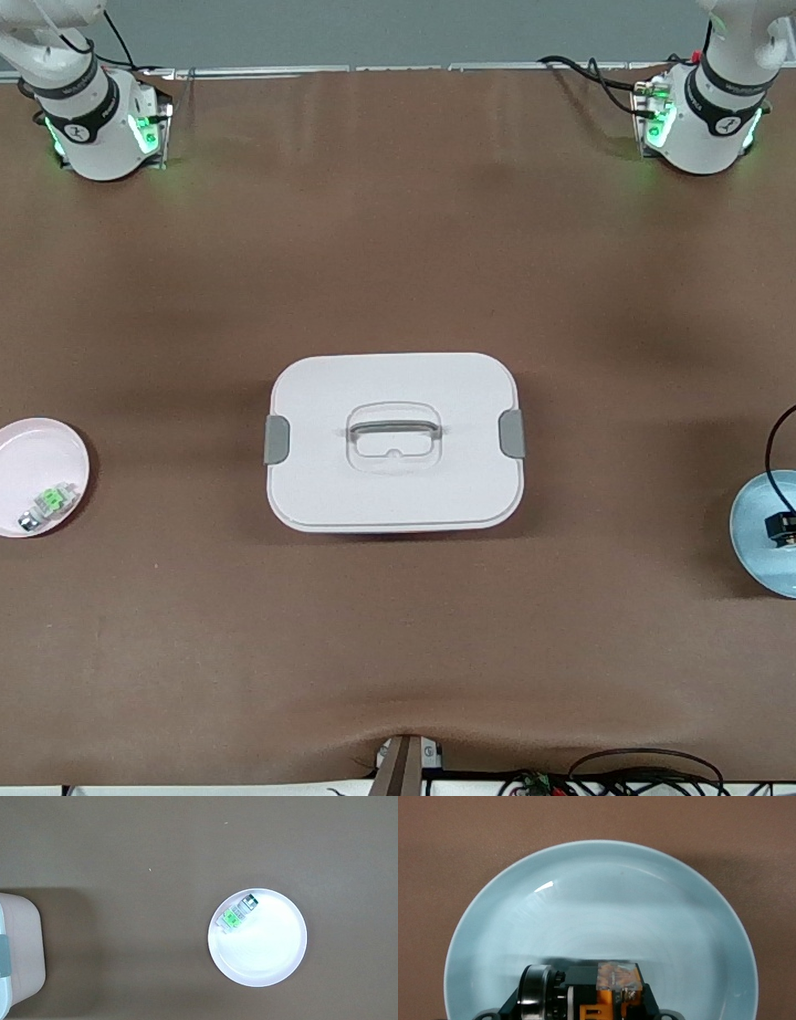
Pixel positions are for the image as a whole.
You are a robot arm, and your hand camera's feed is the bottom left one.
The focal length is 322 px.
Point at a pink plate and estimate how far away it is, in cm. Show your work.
Location: (266, 950)
Endpoints: (208, 938), (307, 938)
Size in the image = 307 − 208 = 99 px
True size ≈ 18.6 cm
Depth = focal length × true size ÷ size in the image = 322 × 18.6 ÷ 99 = 60.5 cm
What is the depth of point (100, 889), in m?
0.612
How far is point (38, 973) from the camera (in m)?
0.593
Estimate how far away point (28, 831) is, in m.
0.603
